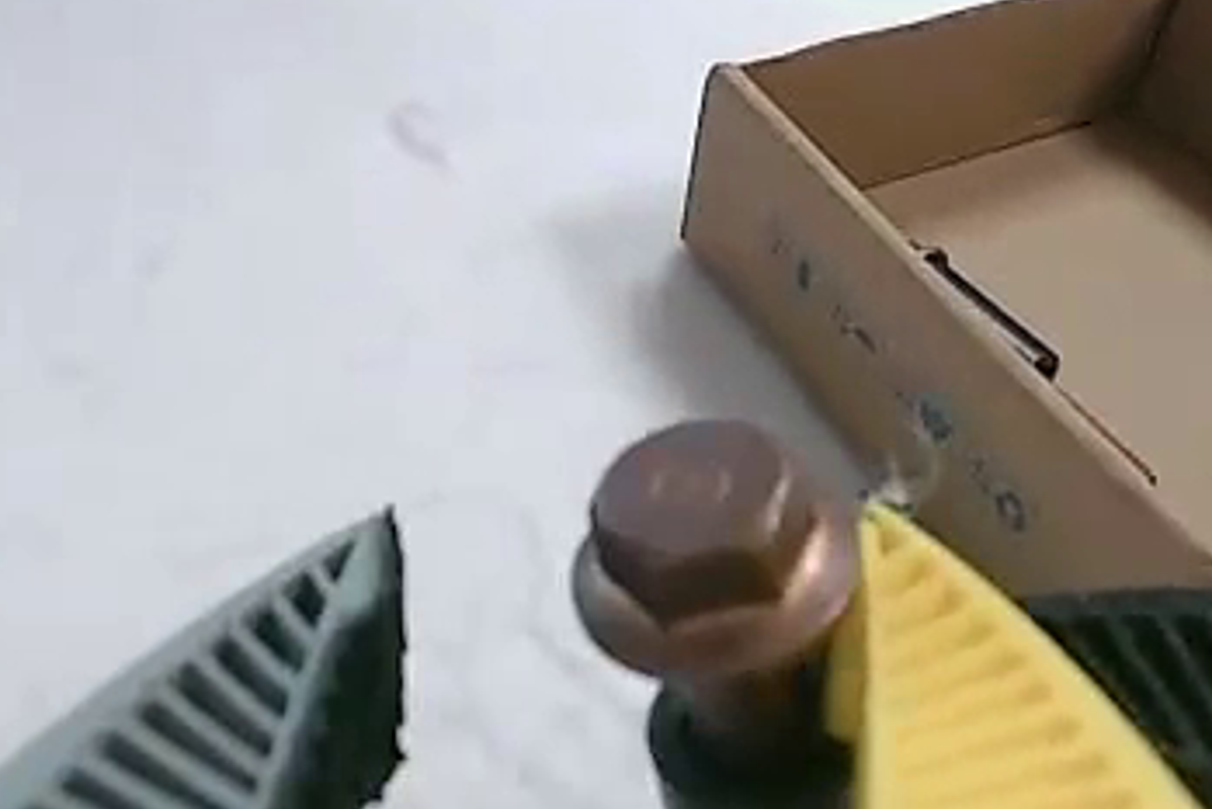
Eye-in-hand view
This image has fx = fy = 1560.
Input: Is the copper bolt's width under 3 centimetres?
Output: Yes.
